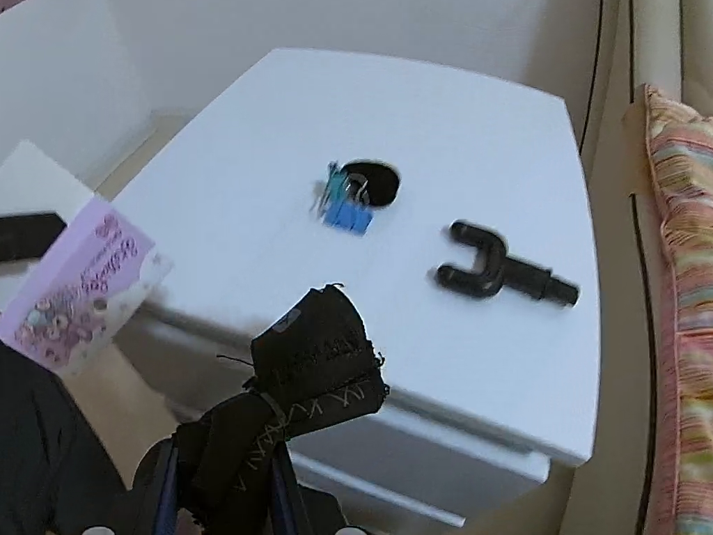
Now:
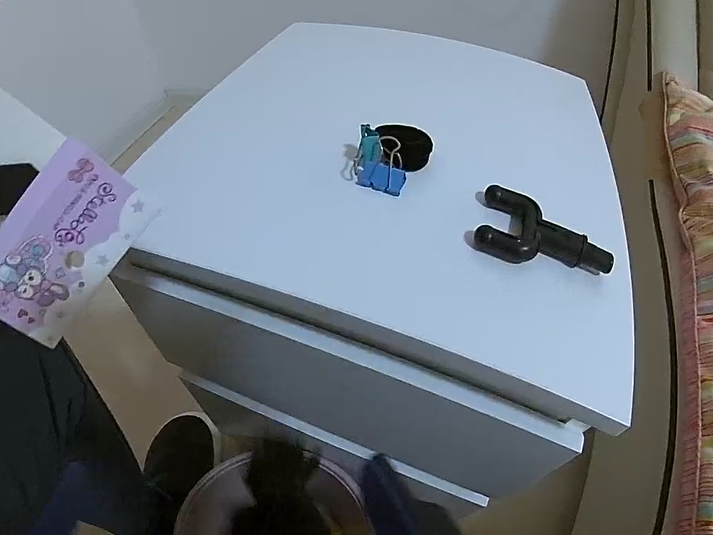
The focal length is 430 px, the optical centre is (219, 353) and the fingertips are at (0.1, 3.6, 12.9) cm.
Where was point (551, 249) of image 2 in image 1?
[515, 284]
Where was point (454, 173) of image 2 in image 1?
[421, 206]
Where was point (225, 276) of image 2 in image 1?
[210, 323]
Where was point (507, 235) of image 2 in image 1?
[469, 273]
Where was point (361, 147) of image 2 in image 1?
[329, 186]
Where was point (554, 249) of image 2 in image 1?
[518, 284]
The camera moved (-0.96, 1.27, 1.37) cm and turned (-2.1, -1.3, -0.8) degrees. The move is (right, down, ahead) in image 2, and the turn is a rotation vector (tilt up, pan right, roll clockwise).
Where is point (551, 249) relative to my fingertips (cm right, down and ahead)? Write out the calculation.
Same point in image 1: (515, 284)
Lens distortion: too large to triangulate
Depth ~ 17.0 cm
Right of the camera ~ 17.4 cm
Down from the camera ~ -5.4 cm
Offset = (right, down, depth) - fingertips = (17.4, -5.4, 17.0) - (0.1, 3.6, 12.9) = (17.3, -9.0, 4.1) cm
Between the fingers? no
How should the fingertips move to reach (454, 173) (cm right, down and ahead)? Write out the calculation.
Same point in image 1: (421, 206)
Lens distortion: too large to triangulate
Depth ~ 21.9 cm
Right of the camera ~ 14.5 cm
Down from the camera ~ -11.0 cm
Offset = (right, down, depth) - fingertips = (14.5, -11.0, 21.9) - (0.1, 3.6, 12.9) = (14.4, -14.6, 9.0) cm
Between the fingers? no
